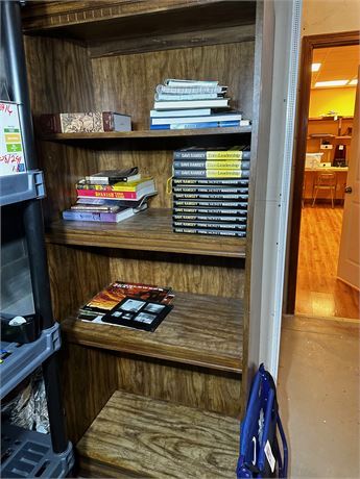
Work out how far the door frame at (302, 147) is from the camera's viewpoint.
327 centimeters
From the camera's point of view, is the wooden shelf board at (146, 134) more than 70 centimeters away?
yes
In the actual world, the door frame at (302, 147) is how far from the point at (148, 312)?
194 centimeters
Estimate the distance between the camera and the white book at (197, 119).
153 centimeters
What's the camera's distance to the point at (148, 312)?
188 centimeters
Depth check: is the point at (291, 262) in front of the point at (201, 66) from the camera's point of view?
no
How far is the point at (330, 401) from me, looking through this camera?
252 centimeters
